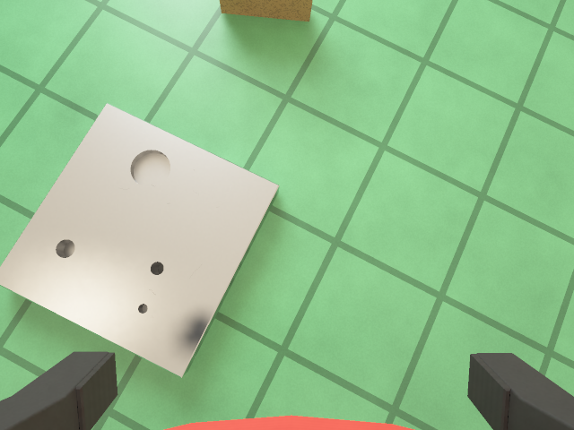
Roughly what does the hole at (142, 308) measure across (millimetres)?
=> Around 4 mm
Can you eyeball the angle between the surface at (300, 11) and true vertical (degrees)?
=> Around 0°
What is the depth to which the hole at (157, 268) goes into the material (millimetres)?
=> Around 11 mm
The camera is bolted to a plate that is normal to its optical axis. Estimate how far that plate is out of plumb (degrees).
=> Around 78°
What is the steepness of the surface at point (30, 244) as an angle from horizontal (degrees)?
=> Around 0°
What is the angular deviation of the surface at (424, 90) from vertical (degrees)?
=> Around 90°
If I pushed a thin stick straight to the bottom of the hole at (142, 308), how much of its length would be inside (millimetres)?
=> Around 5 mm
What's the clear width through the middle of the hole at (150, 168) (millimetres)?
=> Around 19 mm
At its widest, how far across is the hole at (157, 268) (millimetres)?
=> Around 6 mm
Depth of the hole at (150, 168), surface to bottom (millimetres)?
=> Around 4 mm
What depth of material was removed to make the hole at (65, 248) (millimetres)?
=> Around 7 mm
